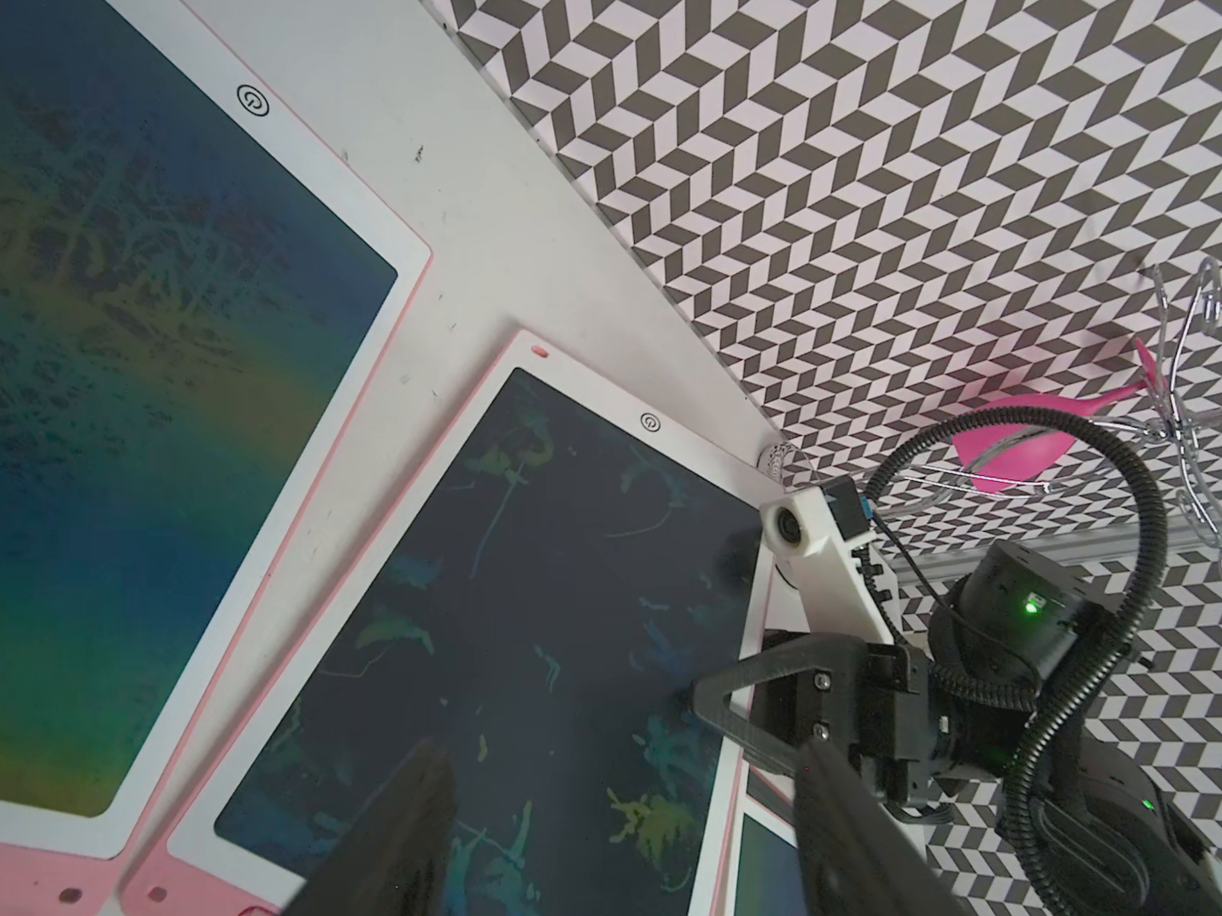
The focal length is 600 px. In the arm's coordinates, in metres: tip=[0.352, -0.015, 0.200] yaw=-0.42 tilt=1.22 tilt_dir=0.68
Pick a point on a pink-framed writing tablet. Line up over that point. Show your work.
Pink-framed writing tablet: at (532, 611)
Going straight down, the gripper lands at: (181, 788)
Error right in the image ~ 0.112 m
Error up in the image ~ 0.066 m
Image right, in the arm's axes = (cos(yaw), sin(yaw)) = (cos(-0.42), sin(-0.42)) = (0.913, -0.408)
Image up, in the arm's axes = (-sin(yaw), cos(yaw)) = (0.408, 0.913)
Move = error right * image right + error up * image up = 0.112 * (0.913, -0.408) + 0.066 * (0.408, 0.913) = (0.129, 0.015) m
Target = tip + move = (0.352, -0.015) + (0.129, 0.015) = (0.481, 0.000) m
Length of the move = sqrt(0.129**2 + 0.015**2) = 0.130 m
Lined up before the move (within 0.02 m)? 0.130 >= 0.02, so no
